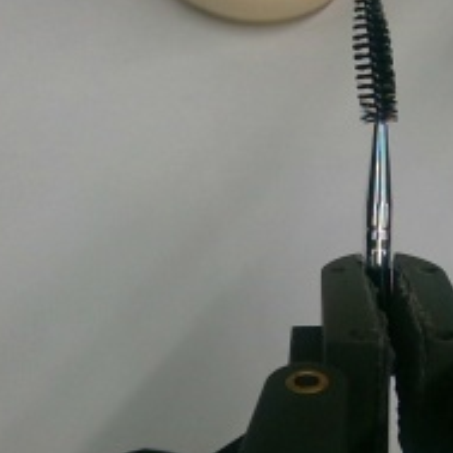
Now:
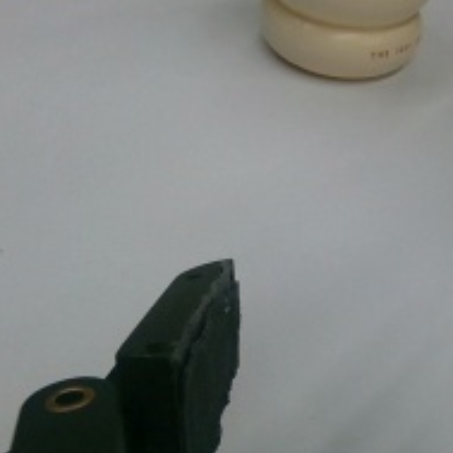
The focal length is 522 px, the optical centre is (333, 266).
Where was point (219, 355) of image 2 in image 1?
on the gripper
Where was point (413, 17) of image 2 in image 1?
out of view
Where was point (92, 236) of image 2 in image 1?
[4, 325]
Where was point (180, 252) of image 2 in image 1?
[116, 327]
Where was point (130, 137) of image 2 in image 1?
[18, 166]
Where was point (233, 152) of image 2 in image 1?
[152, 164]
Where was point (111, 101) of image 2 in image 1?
out of view
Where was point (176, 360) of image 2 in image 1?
on the gripper
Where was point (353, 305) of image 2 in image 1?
hidden
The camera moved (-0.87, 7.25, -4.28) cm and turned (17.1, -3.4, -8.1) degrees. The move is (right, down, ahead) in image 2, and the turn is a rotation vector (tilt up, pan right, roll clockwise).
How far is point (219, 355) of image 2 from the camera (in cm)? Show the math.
Same point in image 1: it moves with the camera, so can't triangulate
Depth by eye ≈ 8.8 cm
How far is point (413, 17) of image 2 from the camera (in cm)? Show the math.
Same point in image 1: out of view, so can't triangulate
Depth by eye ≈ 30.7 cm
